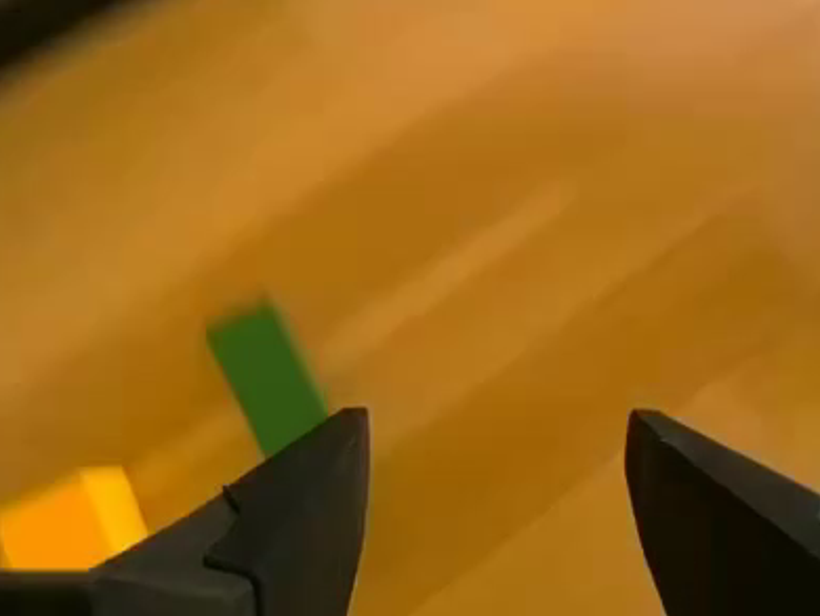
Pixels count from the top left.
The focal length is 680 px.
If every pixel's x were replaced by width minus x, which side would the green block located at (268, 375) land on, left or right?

right

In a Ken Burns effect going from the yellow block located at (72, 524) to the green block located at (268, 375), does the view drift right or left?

right

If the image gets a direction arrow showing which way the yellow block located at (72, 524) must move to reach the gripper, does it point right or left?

right

